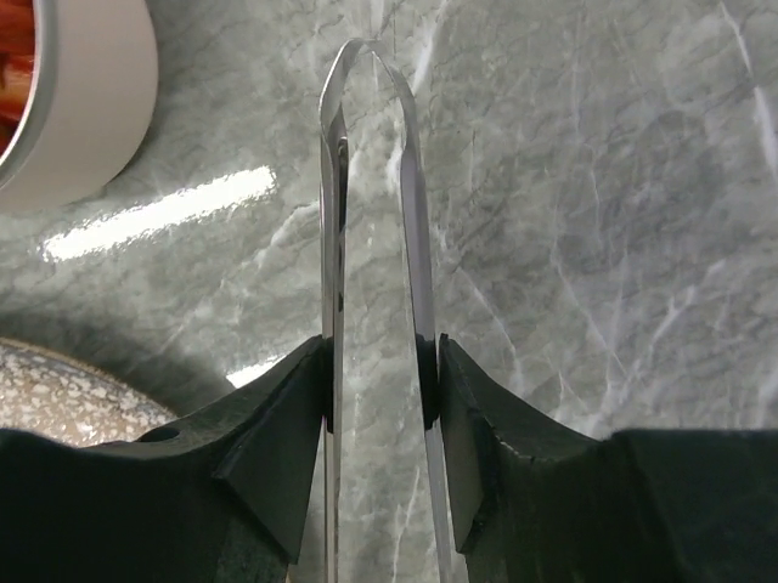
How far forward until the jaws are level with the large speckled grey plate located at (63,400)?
Around 11 mm

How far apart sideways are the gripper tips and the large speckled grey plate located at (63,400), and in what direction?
Left by 139 mm

